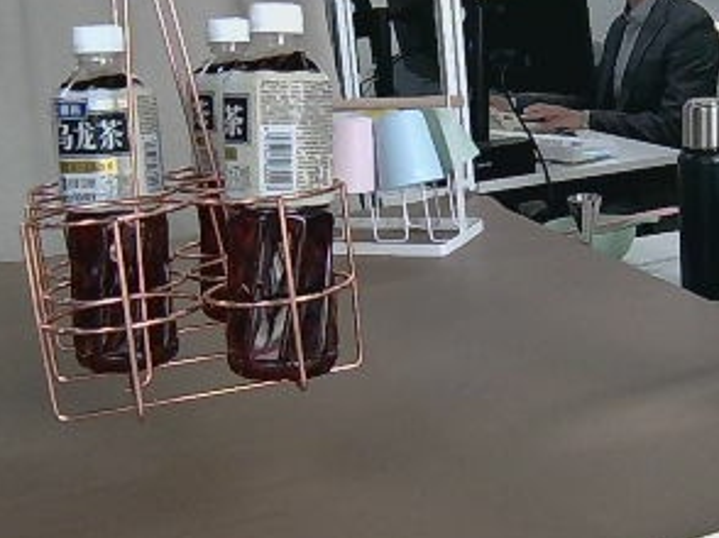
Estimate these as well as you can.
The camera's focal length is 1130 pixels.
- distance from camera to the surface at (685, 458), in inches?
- 28.0 inches.
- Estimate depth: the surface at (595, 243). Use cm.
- 150.3 centimetres.
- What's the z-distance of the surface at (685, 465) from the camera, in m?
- 0.701 metres.
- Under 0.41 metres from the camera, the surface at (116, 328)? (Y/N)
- N.
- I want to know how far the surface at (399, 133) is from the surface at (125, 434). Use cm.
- 54.6 centimetres.
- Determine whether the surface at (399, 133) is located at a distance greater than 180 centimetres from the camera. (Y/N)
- N.
